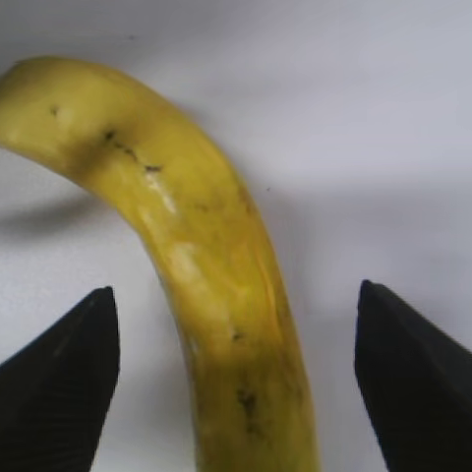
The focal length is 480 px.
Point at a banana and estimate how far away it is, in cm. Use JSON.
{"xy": [222, 296], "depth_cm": 12.8}
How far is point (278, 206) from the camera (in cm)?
17.7
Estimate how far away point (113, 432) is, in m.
0.159
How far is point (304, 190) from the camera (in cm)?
18.0
